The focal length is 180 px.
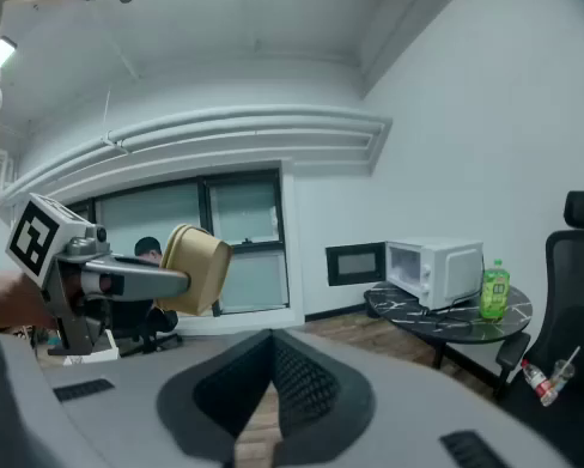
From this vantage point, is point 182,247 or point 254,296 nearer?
point 182,247

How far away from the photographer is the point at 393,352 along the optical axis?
4.019ft

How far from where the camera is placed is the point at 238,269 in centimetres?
202.3

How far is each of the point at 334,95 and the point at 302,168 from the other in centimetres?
99.1

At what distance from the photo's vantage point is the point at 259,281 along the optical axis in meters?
2.074

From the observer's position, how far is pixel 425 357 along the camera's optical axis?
107.3 cm

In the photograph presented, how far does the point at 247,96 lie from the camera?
1.607 meters

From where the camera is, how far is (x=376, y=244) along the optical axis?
0.988 m

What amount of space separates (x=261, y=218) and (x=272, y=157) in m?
0.697

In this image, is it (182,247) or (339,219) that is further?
(339,219)

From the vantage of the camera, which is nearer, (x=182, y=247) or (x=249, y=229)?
(x=182, y=247)

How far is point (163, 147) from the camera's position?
145.5cm

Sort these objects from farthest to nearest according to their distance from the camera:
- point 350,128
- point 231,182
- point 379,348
1. point 231,182
2. point 350,128
3. point 379,348

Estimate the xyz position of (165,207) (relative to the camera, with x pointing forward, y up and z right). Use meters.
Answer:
(1.837, 0.323, -1.484)

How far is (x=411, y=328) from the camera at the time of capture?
53.8 cm

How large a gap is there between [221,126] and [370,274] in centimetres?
161.7

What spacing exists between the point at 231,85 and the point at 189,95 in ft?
1.513

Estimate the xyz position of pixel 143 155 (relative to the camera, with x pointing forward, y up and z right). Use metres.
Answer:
(1.433, 0.837, -1.518)

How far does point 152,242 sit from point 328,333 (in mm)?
1807

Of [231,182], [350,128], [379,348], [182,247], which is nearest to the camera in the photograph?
[182,247]

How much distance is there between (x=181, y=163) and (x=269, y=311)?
1.950m

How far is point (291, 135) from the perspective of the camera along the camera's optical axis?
1.741 meters

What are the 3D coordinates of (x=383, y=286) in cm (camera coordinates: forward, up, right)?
(96.3, -29.6, 52.6)
